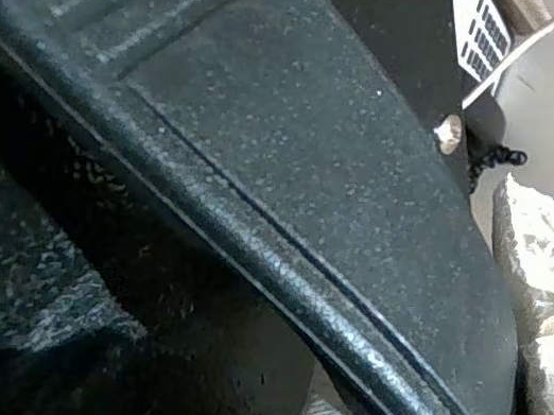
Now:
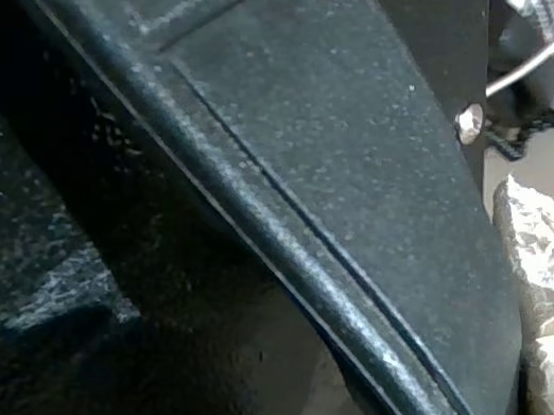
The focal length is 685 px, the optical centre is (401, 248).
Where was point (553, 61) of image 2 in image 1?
[496, 103]
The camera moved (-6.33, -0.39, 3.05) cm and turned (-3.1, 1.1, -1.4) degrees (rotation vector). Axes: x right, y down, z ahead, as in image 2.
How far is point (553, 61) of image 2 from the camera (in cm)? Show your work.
In image 1: (496, 103)
Lens distortion: small
With the camera's turn undone = (496, 103) rotated by (3.1, -1.1, 1.4) degrees = (488, 66)
Shift in x = 488 - 553 = -65 px
Pixels from centre = 488 - 401 = 87 px
Depth = (focal length * move right - pixels from centre * move ahead) / shift = (685 * (-6.33) - 87 * 3.05) / (-65) = (-4336.05 - 265.35) / (-65) = -4601.4 / (-65) = 70.8 cm
